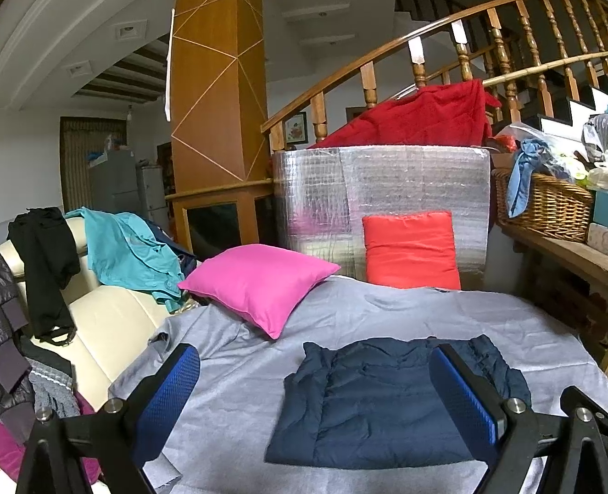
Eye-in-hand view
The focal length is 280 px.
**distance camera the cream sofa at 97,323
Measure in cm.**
59.1 centimeters

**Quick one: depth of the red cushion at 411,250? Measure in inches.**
43.0 inches

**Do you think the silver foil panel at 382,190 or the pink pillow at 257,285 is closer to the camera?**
the pink pillow

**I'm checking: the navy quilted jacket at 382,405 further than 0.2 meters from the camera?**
yes

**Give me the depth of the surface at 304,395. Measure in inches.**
17.8 inches

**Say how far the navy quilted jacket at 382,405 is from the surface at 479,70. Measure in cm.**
396.4 centimeters

